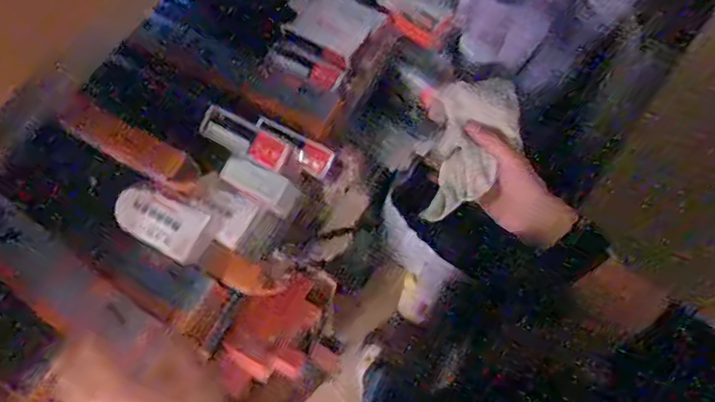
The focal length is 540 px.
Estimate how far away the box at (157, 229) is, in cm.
43.0
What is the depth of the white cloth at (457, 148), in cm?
50.5
